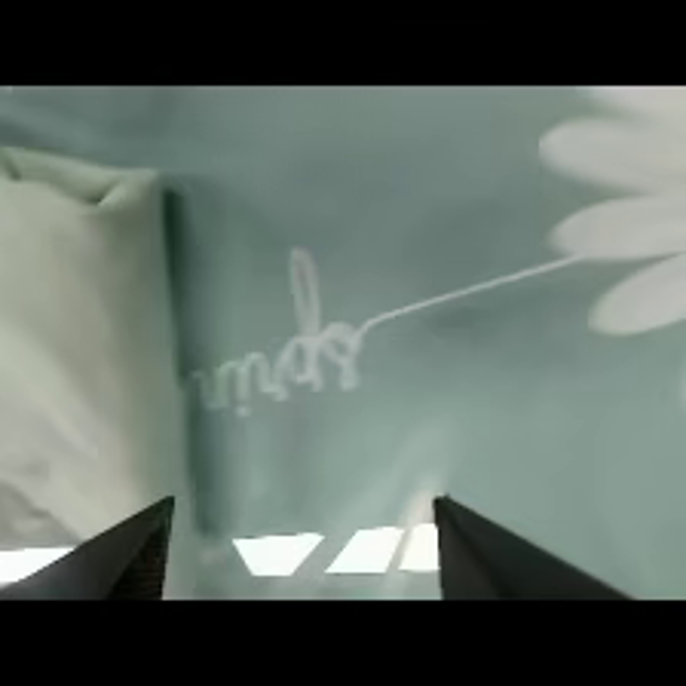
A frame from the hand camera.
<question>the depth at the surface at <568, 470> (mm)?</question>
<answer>Around 183 mm</answer>
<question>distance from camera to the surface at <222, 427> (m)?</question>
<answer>Around 0.251 m</answer>
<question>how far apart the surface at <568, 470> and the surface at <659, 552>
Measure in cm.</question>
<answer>Around 2.9 cm</answer>
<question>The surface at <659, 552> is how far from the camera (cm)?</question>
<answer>Around 17.6 cm</answer>
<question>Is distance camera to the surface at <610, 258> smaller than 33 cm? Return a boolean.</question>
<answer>True</answer>
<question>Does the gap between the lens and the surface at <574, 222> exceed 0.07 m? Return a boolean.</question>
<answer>True</answer>
